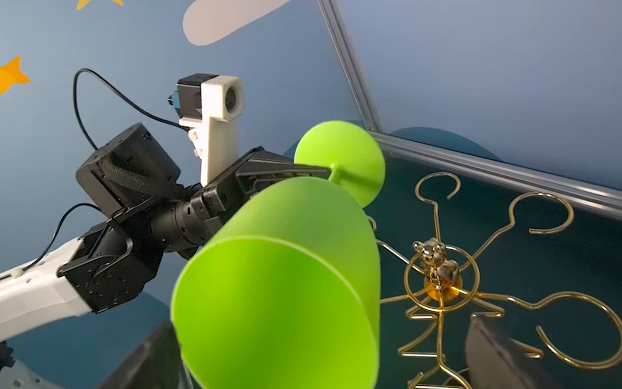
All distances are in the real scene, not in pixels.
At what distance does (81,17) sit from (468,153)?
2.733 ft

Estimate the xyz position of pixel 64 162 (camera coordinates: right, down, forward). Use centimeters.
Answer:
(-46.8, -6.1, 66.8)

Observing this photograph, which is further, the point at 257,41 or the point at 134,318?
the point at 134,318

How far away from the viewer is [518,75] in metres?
0.576

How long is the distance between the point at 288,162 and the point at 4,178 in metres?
0.625

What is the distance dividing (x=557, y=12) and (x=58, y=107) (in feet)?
2.769

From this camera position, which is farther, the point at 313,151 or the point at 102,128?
the point at 102,128

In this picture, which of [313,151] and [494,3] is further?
[494,3]

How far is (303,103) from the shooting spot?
0.886 m

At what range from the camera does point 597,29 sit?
1.462ft

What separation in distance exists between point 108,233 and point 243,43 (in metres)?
0.554

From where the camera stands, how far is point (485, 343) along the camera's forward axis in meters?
0.086

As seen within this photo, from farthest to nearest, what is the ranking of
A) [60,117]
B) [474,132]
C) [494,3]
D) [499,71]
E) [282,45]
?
1. [282,45]
2. [474,132]
3. [60,117]
4. [499,71]
5. [494,3]

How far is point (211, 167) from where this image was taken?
292mm

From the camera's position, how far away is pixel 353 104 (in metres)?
0.969

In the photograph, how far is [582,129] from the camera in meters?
0.555

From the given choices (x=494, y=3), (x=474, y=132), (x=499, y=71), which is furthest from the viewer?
(x=474, y=132)

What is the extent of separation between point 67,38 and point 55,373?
0.632 m

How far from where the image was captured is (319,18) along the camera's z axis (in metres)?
0.841

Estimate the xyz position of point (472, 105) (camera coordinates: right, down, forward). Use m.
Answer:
(0.331, -0.173, 0.691)

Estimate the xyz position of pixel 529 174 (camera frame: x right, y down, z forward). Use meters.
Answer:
(0.407, -0.039, 0.646)

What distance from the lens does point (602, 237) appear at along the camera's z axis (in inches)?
23.48

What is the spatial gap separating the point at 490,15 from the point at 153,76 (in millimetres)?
645
